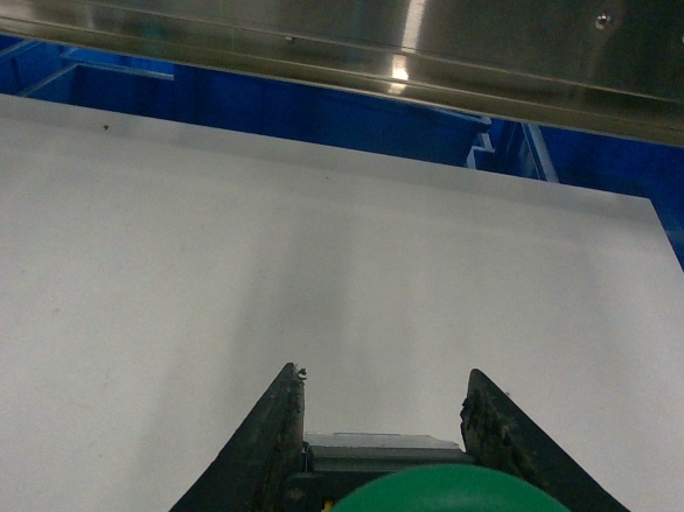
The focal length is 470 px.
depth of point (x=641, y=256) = 39 cm
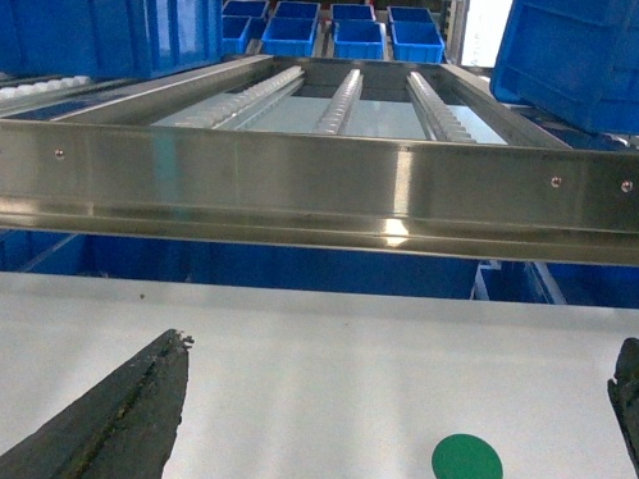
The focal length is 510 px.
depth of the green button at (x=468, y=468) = 27 cm
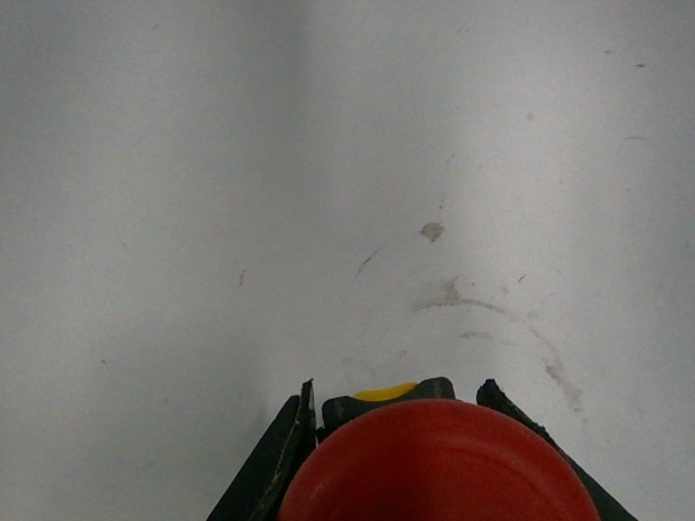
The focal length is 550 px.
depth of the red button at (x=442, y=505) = 6 cm
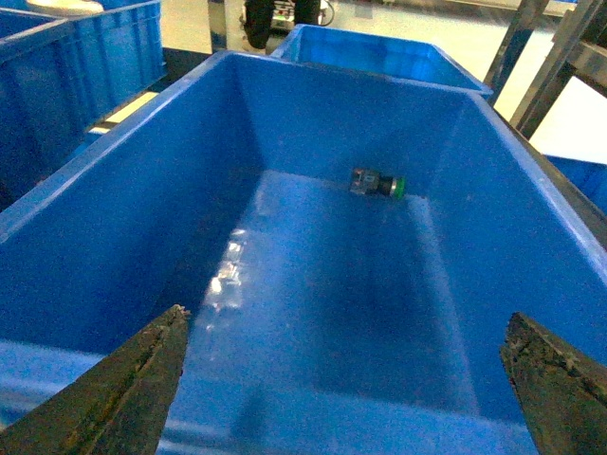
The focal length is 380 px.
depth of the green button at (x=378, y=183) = 57 cm
